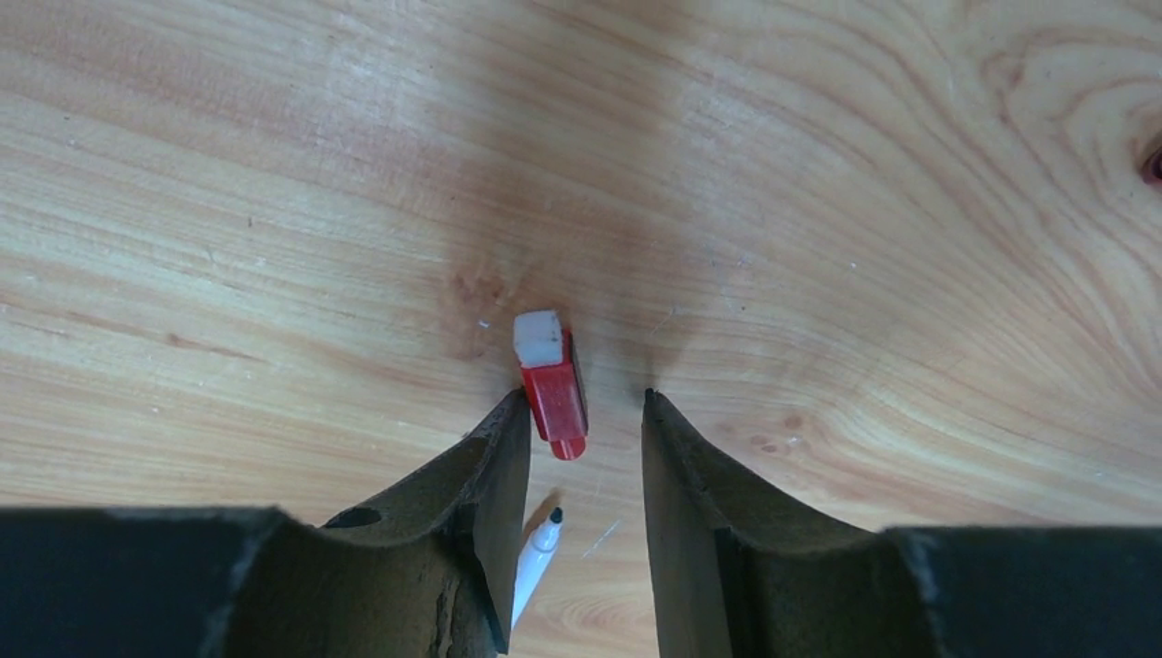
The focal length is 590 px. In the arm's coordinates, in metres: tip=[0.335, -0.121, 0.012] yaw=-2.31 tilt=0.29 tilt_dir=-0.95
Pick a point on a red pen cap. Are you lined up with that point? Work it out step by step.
Red pen cap: at (550, 376)
Where the gripper would land: (586, 403)
Gap right in the picture ≈ -0.009 m
Gap up in the picture ≈ 0.015 m
Picture right, in the arm's axes = (cos(yaw), sin(yaw)) = (cos(-2.31), sin(-2.31)) = (-0.674, -0.739)
Picture up, in the arm's axes = (-sin(yaw), cos(yaw)) = (0.739, -0.674)
Move = gap right × picture right + gap up × picture up = -0.009 × (-0.674, -0.739) + 0.015 × (0.739, -0.674) = (0.017, -0.003) m
Goal = tip + move = (0.335, -0.121) + (0.017, -0.003) = (0.352, -0.124) m
Length of the move = √(0.017² + (-0.003)²) = 0.017 m
Lined up (within 0.02 m)? 0.017 < 0.02, so yes
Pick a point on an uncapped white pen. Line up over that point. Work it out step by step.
Uncapped white pen: at (537, 554)
Where the gripper would land: (586, 403)
Gap right in the picture ≈ -0.015 m
Gap up in the picture ≈ -0.062 m
Picture right, in the arm's axes = (cos(yaw), sin(yaw)) = (cos(-2.31), sin(-2.31)) = (-0.674, -0.739)
Picture up, in the arm's axes = (-sin(yaw), cos(yaw)) = (0.739, -0.674)
Move = gap right × picture right + gap up × picture up = -0.015 × (-0.674, -0.739) + (-0.062) × (0.739, -0.674) = (-0.036, 0.053) m
Goal = tip + move = (0.335, -0.121) + (-0.036, 0.053) = (0.299, -0.068) m
Length of the move = √((-0.036)² + 0.053²) = 0.064 m
Lined up to begin with (within 0.02 m)? 0.064 ≥ 0.02, so no
